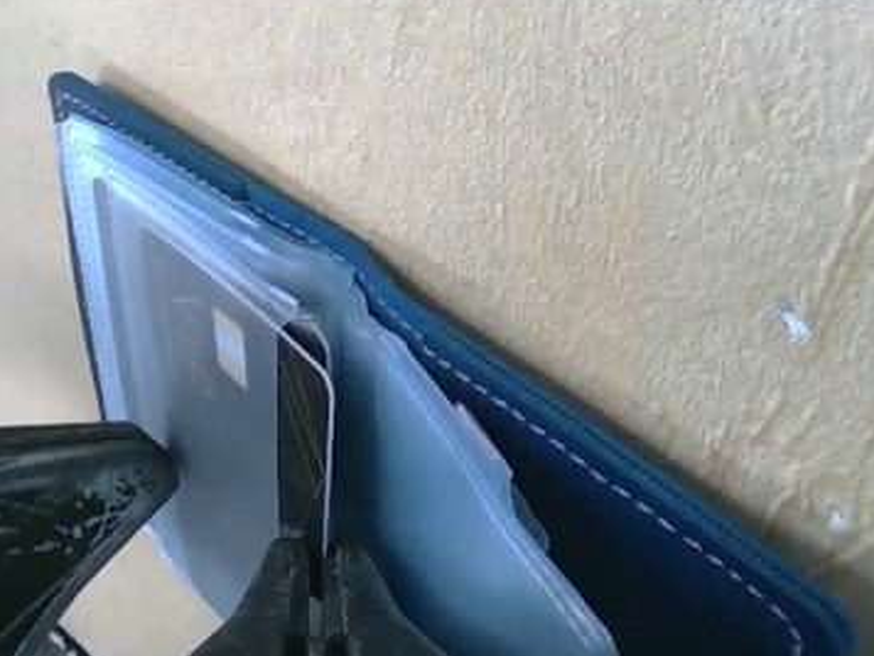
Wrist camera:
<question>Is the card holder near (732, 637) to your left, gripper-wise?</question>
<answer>nope</answer>
